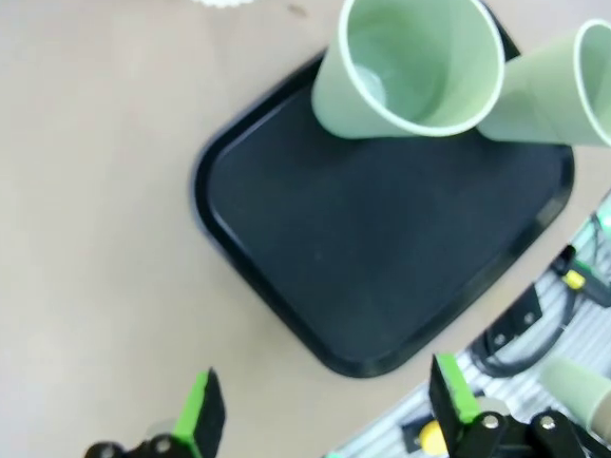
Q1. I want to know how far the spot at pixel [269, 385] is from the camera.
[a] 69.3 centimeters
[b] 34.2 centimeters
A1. [b] 34.2 centimeters

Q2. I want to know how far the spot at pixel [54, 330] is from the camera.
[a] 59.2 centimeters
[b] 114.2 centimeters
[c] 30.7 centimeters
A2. [c] 30.7 centimeters

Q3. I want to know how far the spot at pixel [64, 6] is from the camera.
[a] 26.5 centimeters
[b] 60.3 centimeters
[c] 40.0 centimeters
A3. [a] 26.5 centimeters

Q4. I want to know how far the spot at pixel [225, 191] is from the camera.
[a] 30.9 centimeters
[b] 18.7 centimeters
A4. [a] 30.9 centimeters

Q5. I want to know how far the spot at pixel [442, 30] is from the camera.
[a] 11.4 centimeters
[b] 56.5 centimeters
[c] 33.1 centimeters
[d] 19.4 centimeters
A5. [d] 19.4 centimeters

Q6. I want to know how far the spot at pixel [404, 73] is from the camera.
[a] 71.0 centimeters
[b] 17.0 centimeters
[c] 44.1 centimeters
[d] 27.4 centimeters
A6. [d] 27.4 centimeters

